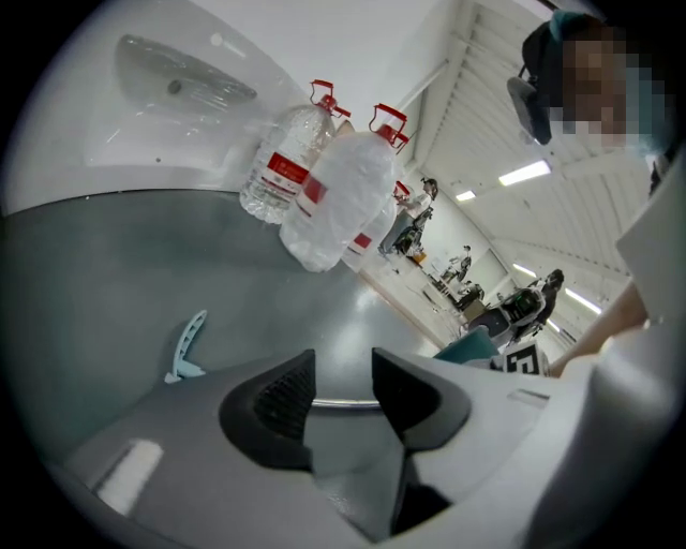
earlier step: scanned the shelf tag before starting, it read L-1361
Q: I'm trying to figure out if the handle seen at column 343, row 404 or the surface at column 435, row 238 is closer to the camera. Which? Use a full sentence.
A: Looking at the handle seen at column 343, row 404 and the surface at column 435, row 238, what sits nearer the lens is the handle seen at column 343, row 404.
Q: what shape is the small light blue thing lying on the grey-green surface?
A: it's curved, kind of like a hook or a boomerang.
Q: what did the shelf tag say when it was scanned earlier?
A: it read L-1361
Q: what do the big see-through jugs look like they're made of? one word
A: plastic
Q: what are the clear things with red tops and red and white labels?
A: they're big plastic bottles with carry handles.
